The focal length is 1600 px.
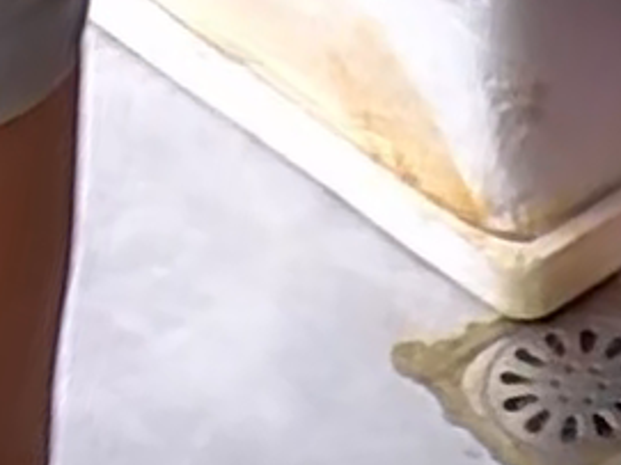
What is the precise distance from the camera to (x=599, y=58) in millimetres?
630

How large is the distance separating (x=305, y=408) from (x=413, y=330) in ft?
0.192

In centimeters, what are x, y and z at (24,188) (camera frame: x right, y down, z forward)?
(-5.3, -0.8, 30.8)

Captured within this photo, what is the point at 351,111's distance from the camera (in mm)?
730

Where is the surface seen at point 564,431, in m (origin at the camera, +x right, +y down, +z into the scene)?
(0.103, 0.081, 0.645)

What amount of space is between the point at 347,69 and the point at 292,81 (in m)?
0.041

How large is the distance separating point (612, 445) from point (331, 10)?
0.775 feet

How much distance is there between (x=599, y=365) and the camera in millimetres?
670

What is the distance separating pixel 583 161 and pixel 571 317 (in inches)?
2.71

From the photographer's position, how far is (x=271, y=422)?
27.13 inches

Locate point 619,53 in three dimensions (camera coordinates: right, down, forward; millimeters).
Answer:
(124, -72, 632)

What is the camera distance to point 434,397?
666 millimetres

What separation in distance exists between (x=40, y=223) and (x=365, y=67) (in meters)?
0.412

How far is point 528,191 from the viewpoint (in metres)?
0.662

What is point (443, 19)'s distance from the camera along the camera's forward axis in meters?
0.627

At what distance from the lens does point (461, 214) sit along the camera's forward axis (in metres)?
0.694

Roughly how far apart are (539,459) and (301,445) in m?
0.103

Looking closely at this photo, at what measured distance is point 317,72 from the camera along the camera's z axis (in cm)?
74.1
